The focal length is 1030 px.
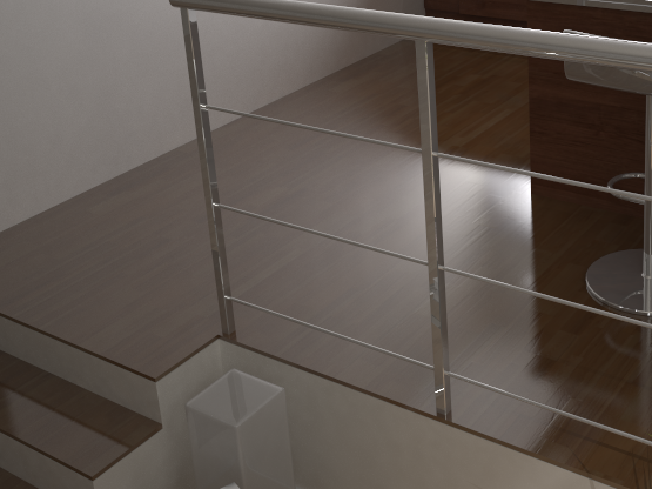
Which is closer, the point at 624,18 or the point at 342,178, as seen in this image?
the point at 624,18

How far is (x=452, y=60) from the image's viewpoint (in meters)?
5.30

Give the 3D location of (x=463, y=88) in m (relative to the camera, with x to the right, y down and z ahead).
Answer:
(0.66, -0.75, 4.90)

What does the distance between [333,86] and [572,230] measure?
1.91 metres

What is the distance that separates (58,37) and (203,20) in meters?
0.77

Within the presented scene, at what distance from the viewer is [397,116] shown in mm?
4637

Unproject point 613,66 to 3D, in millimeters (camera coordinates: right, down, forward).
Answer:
(574, -350, 1995)

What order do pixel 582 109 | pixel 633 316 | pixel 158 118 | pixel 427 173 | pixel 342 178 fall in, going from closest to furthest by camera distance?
pixel 427 173 < pixel 633 316 < pixel 582 109 < pixel 342 178 < pixel 158 118

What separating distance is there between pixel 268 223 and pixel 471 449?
53.9 inches

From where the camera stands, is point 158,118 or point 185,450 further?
point 158,118

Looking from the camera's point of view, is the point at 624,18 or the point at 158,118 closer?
the point at 624,18

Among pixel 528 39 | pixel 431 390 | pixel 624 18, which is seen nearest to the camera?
pixel 528 39

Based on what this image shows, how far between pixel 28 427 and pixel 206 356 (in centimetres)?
53

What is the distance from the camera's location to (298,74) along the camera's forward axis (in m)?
5.06

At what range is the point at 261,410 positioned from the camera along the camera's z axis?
279cm

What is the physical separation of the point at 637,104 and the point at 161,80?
2.01 metres

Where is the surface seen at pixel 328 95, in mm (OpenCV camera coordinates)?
(9, -719, 4968)

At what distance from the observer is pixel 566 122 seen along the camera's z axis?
3583 mm

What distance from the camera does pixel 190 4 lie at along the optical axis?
2666 mm

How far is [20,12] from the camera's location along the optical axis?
12.3 ft

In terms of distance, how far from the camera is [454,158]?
2368 millimetres

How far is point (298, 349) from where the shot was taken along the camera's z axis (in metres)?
3.05

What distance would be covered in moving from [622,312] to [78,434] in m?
1.59
